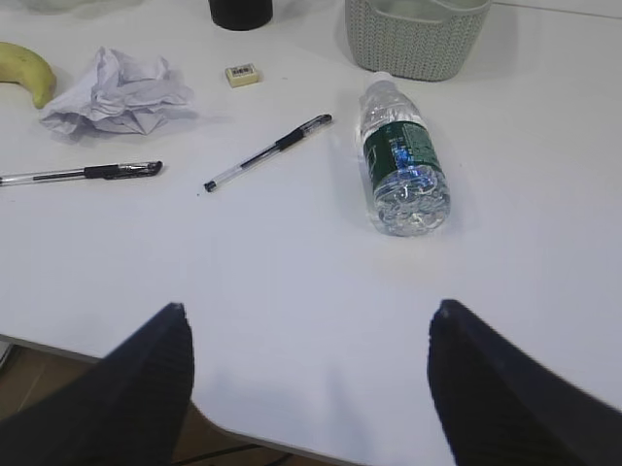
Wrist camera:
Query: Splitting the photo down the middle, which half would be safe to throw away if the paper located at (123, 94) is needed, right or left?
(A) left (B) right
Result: B
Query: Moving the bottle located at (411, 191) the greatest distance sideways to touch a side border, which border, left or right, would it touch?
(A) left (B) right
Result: A
